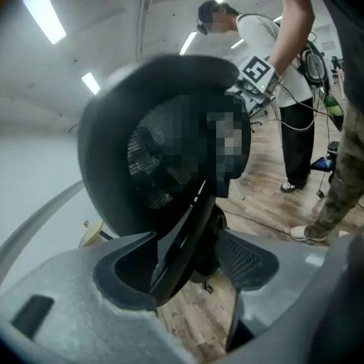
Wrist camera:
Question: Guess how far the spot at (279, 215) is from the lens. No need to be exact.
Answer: 73 cm.

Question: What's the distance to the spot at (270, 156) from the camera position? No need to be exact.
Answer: 123 cm.

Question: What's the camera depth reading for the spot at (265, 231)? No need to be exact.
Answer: 73 cm.

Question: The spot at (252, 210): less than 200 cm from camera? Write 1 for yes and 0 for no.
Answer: 1

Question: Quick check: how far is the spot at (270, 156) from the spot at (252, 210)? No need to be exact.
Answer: 91 cm.

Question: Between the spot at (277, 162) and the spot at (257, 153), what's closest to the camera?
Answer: The spot at (277, 162).

